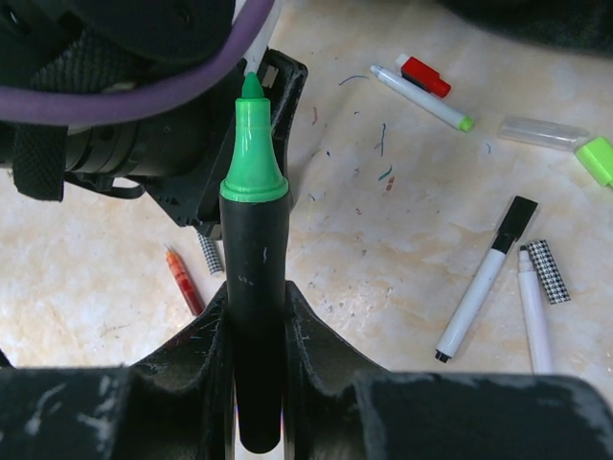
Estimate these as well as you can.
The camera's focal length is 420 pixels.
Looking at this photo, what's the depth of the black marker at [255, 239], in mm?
From the lens, the black marker at [255, 239] is about 93 mm away.
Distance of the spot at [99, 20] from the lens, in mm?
The distance from the camera to the spot at [99, 20] is 79 mm.
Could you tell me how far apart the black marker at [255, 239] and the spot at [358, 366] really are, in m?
The 3D distance between the black marker at [255, 239] and the spot at [358, 366] comes to 0.035 m.
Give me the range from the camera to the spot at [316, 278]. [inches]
The depth of the spot at [316, 278] is 11.2 in.
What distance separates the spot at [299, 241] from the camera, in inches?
The spot at [299, 241] sits 11.6 in from the camera.
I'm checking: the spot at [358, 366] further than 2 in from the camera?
yes
